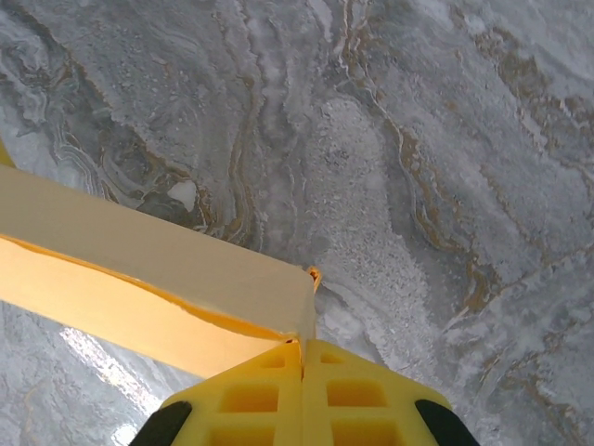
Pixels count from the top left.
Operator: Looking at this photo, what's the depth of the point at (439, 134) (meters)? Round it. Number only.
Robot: 0.24
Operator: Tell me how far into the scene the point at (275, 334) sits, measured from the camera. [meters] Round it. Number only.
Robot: 0.08
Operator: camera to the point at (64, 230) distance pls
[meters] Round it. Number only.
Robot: 0.10
